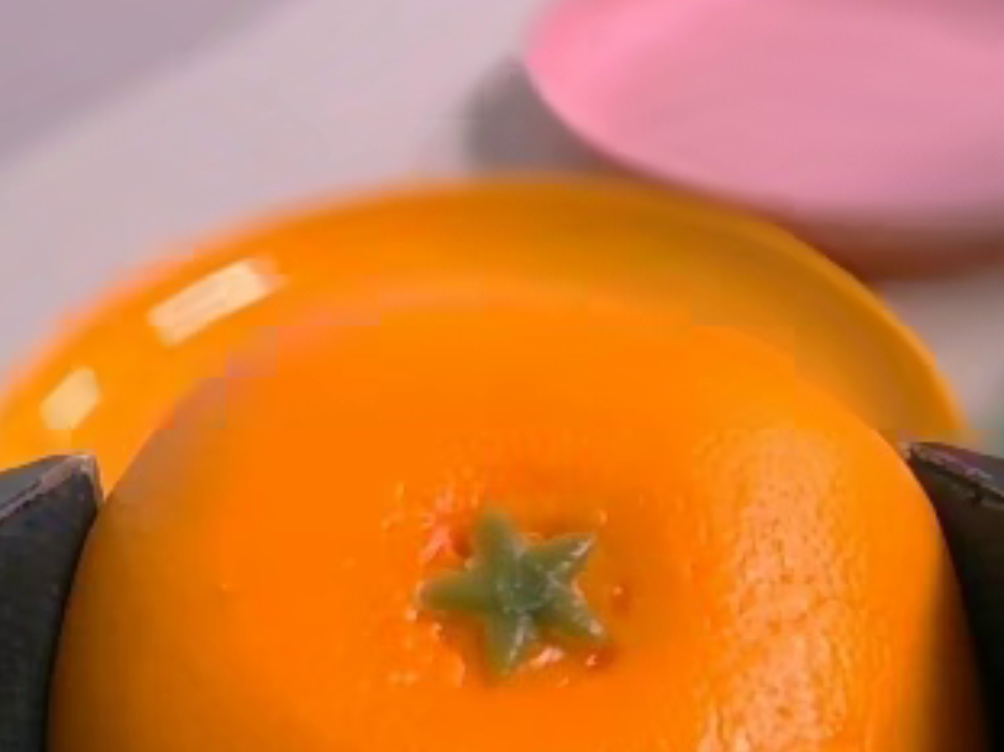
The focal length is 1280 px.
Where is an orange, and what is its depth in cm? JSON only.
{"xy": [511, 698], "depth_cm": 7.5}
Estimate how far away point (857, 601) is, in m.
0.080
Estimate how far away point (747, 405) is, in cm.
8.9
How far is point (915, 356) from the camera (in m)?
0.251
